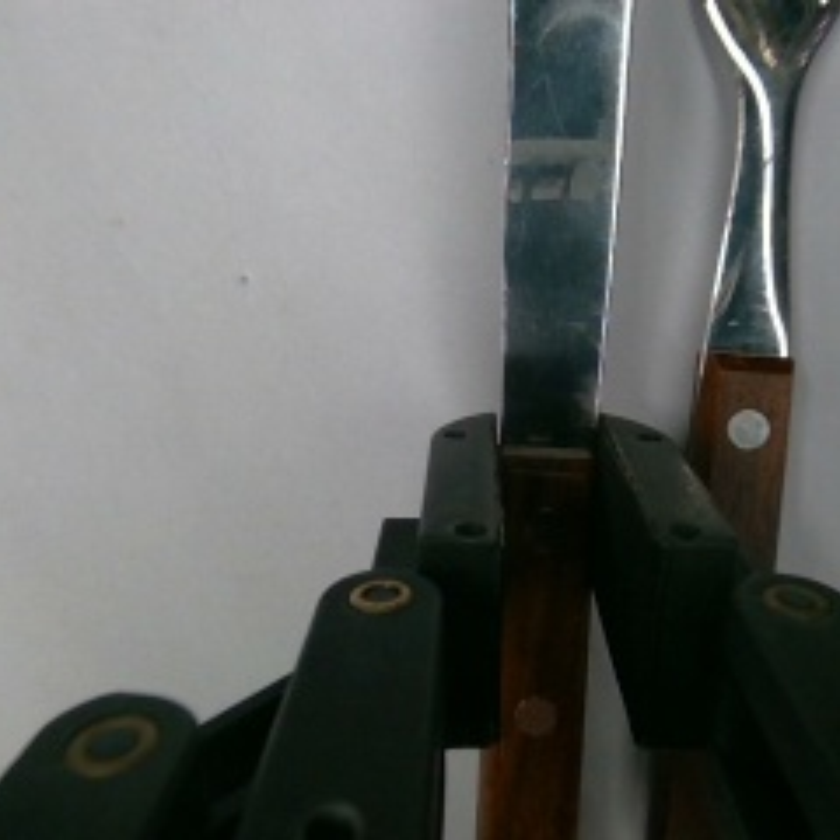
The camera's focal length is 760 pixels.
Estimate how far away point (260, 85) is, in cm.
11.1
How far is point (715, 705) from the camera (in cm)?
7.3
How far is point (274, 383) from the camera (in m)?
0.117
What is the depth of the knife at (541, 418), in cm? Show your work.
True size ≈ 1.1 cm
Edge pixels: (502, 417), (597, 421)
Size in pixels = sqrt((597 - 502)^2 + (421 - 417)^2) = 95 px
Distance from the camera = focal length * true size / size in pixels = 760 * 1.1 / 95 = 8.8 cm
